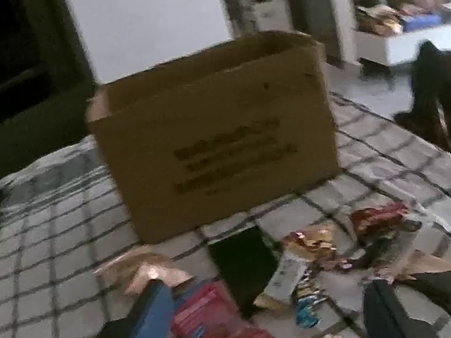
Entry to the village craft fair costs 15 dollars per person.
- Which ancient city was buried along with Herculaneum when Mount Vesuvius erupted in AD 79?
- Pompeii
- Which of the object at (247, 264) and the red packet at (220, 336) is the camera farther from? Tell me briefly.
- Probably the object at (247, 264).
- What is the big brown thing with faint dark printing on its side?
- It's an open cardboard box.
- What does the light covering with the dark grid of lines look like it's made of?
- Fabric, by the look of it
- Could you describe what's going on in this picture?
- A brown box stands on a checked cloth with a scatter of colourful packets and other small items in front of it, seen in a rather blurry, dim view.
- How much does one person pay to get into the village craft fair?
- One person pays 15 dollars to get in.
